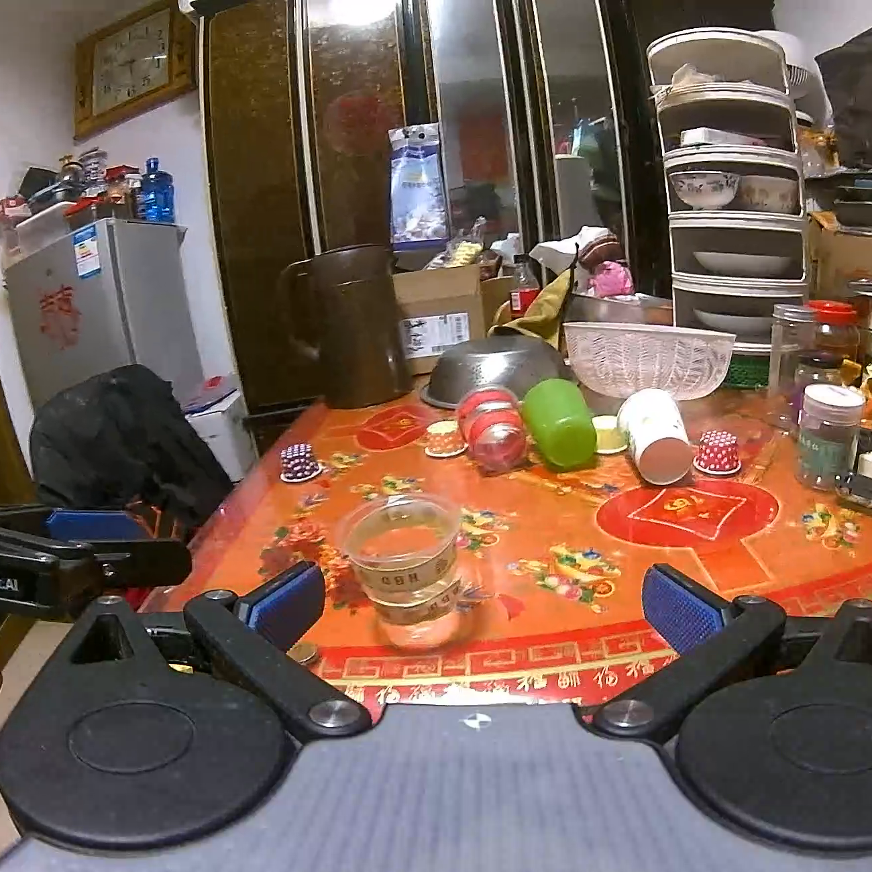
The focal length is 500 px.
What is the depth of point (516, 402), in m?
0.521
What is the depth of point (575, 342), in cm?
62.5
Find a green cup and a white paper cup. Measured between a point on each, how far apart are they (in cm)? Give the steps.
Green cup: pixel (556, 413), depth ~ 47.9 cm
White paper cup: pixel (649, 419), depth ~ 43.5 cm
Gap across the image ~ 8.0 cm
Depth gap = 47.9 - 43.5 = 4.4 cm
Straight-line distance = sqrt(gap across the image**2 + depth gap**2) = sqrt(8.0**2 + 4.4**2) = 9.1 cm
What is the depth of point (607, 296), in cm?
85.1
